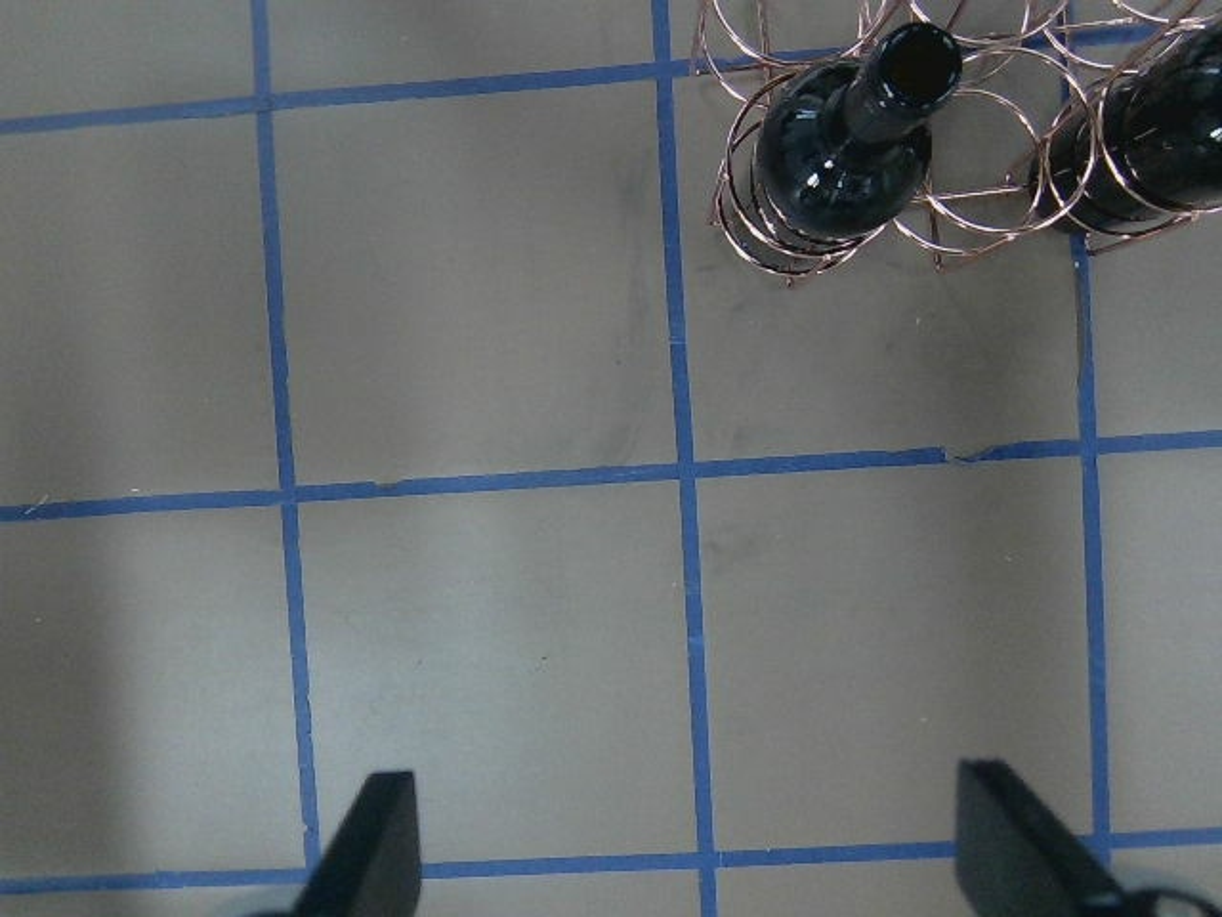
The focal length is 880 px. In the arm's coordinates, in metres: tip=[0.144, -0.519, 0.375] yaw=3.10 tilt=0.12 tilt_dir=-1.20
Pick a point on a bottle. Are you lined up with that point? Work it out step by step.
Bottle: at (846, 144)
Going straight down, the gripper lands at: (669, 565)
Offset right in the image ≈ 0.070 m
Offset up in the image ≈ 0.180 m
Image right, in the arm's axes = (cos(yaw), sin(yaw)) = (cos(3.10), sin(3.10)) = (-0.999, 0.042)
Image up, in the arm's axes = (-sin(yaw), cos(yaw)) = (-0.042, -0.999)
Move = offset right * image right + offset up * image up = 0.070 * (-0.999, 0.042) + 0.180 * (-0.042, -0.999) = (-0.077, -0.177) m
New position = tip + move = (0.144, -0.519) + (-0.077, -0.177) = (0.067, -0.696) m
Length of the move = sqrt((-0.077)^2 + (-0.177)^2) = 0.193 m
Lined up (within 0.02 m)? 0.193 >= 0.02, so no
